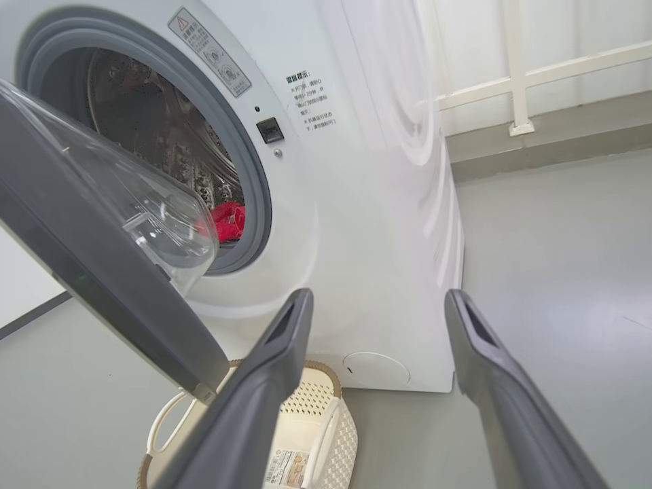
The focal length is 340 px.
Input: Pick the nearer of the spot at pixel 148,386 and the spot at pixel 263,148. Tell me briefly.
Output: The spot at pixel 263,148, it seems.
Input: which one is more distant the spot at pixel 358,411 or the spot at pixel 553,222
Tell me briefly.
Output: The spot at pixel 553,222, I'd say.
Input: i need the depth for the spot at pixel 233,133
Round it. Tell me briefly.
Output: About 37 cm.
